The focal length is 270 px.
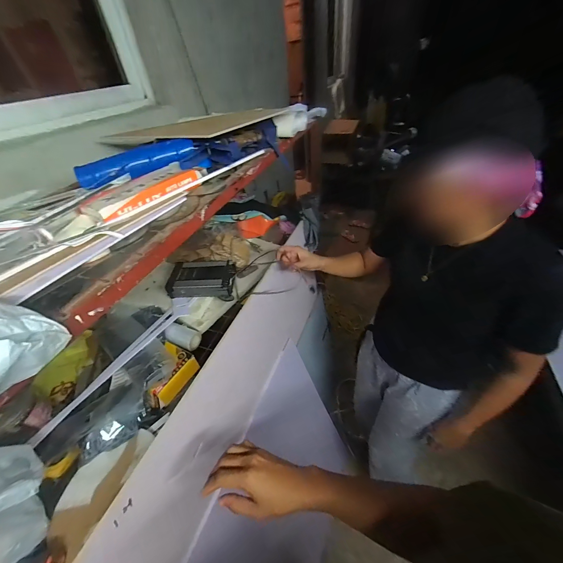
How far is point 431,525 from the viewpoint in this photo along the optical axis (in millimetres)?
375

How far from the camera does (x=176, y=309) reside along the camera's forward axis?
73.2cm

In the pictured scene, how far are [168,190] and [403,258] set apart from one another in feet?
2.043

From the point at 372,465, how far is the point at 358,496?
2.836 ft

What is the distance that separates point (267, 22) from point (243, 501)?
77.72 inches

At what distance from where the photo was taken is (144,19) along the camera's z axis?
82.8 cm

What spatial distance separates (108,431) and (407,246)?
0.807 metres

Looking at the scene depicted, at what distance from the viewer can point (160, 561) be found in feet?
1.710

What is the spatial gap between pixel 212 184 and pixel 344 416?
151.0 cm

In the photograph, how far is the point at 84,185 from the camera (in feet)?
1.674

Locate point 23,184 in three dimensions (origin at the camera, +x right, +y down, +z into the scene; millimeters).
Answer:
(-553, -207, 578)

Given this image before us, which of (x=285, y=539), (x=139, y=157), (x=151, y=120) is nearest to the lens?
(x=139, y=157)

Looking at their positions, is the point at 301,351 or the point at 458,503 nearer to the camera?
the point at 458,503

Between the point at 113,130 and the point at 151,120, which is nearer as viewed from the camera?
the point at 113,130

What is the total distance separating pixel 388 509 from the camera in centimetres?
40.5

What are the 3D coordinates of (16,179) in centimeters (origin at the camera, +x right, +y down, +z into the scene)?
(-56.4, -21.7, 57.3)

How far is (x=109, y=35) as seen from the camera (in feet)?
2.683

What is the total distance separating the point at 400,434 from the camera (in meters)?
0.922

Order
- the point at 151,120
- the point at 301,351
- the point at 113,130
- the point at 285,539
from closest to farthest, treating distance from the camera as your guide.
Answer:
the point at 113,130
the point at 151,120
the point at 285,539
the point at 301,351

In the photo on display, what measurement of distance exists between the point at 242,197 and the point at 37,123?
0.676 m

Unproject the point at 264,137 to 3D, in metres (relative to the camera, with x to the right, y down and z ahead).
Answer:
(-0.040, -0.348, 0.650)

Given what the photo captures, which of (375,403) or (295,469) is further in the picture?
(375,403)

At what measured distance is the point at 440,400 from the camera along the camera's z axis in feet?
2.626
